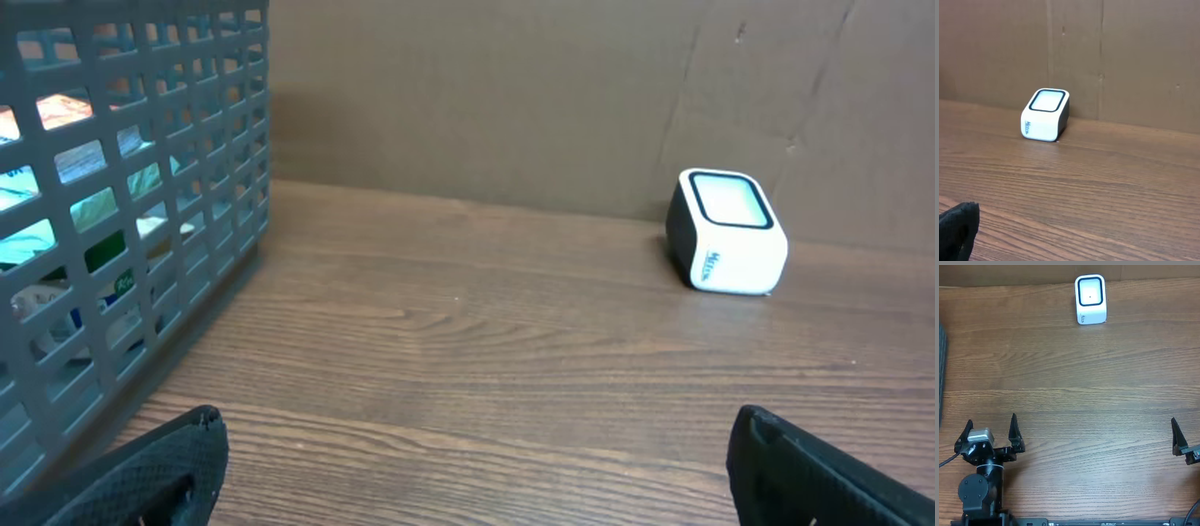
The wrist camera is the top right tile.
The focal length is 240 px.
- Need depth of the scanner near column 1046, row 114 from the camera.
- 0.517 metres from the camera.
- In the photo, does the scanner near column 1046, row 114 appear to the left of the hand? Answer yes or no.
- yes
